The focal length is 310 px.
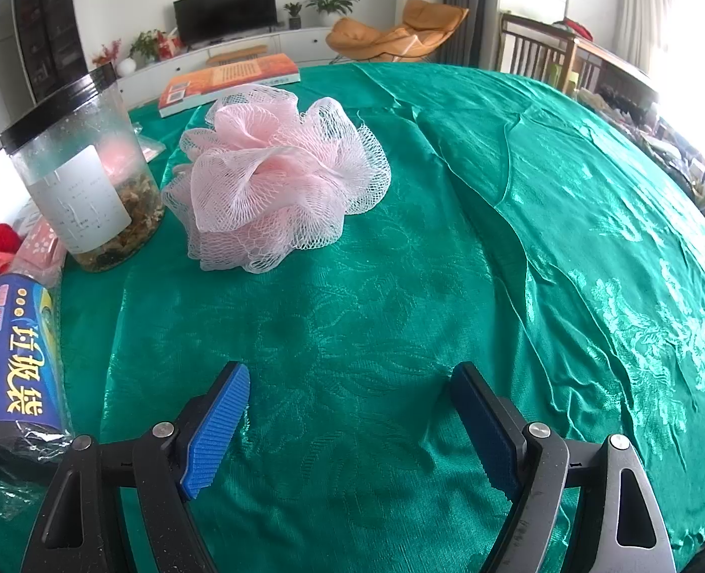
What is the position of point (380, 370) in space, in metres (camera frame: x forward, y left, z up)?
(0.122, -0.012, -0.034)

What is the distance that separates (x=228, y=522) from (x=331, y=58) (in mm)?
2888

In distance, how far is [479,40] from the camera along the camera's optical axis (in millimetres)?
1684

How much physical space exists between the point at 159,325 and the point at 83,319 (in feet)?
0.22

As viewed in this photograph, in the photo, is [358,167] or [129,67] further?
[129,67]

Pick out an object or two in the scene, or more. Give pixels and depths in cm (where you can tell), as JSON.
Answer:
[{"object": "pink mesh bath pouf", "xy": [275, 178]}, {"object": "bag roll", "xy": [11, 354]}, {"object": "orange book", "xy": [230, 80], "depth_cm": 33.8}]

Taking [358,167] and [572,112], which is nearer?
[358,167]

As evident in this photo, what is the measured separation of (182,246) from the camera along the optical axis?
0.548 ft

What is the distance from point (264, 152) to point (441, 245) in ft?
0.34

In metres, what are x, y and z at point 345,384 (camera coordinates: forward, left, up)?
(0.119, 0.003, -0.039)

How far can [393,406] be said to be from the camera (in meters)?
0.11

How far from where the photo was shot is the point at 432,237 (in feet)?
0.55

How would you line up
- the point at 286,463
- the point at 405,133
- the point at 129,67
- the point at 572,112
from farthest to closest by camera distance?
1. the point at 129,67
2. the point at 572,112
3. the point at 405,133
4. the point at 286,463

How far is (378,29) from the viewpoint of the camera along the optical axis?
200.1 centimetres

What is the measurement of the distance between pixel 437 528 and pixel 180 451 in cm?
8.9

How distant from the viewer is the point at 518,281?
14.4 centimetres

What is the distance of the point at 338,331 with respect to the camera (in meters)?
0.13

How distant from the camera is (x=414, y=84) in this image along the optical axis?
1.176ft
